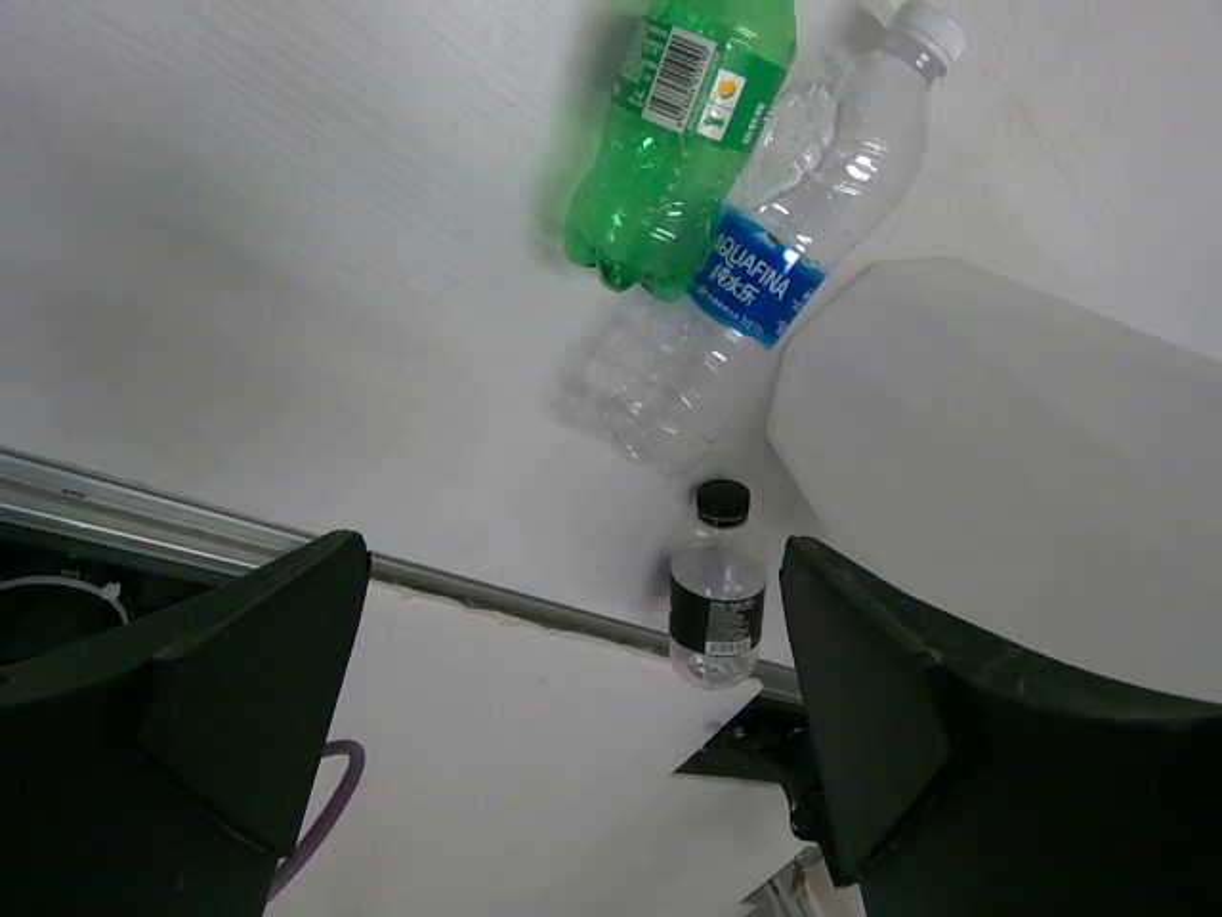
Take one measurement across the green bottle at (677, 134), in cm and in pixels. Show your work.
Real size ~ 5.5 cm
Edges: (611, 108), (745, 162)
Size in the image = sqrt((745 - 611)**2 + (162 - 108)**2) = 144 px
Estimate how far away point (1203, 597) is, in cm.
22.8
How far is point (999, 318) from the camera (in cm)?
34.4
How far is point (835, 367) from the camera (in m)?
0.393
